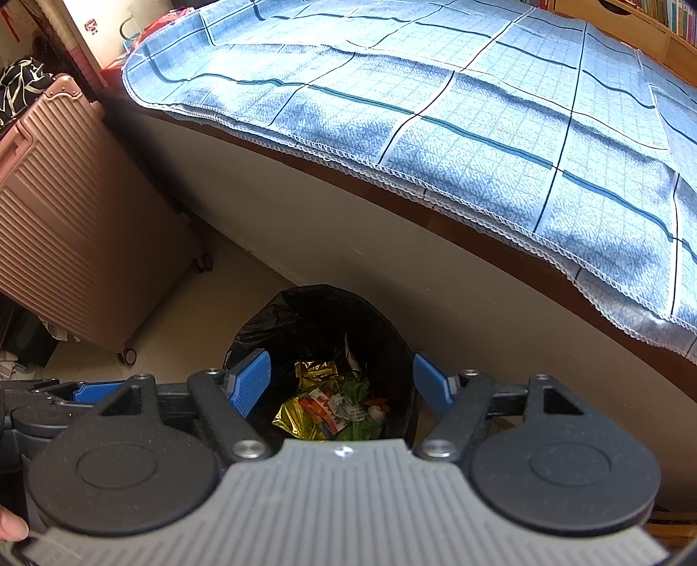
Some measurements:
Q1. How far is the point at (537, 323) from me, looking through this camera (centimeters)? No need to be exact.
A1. That's 26 centimeters.

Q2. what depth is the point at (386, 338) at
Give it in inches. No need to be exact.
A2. 17 inches or so.

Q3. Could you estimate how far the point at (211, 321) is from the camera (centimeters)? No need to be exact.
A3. It's roughly 90 centimeters from the lens.

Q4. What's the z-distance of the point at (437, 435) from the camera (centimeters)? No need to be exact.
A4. 6 centimeters, roughly.

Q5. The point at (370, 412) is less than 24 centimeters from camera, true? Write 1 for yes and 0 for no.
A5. 0

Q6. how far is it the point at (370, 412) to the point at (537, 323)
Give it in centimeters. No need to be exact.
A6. Around 32 centimeters.

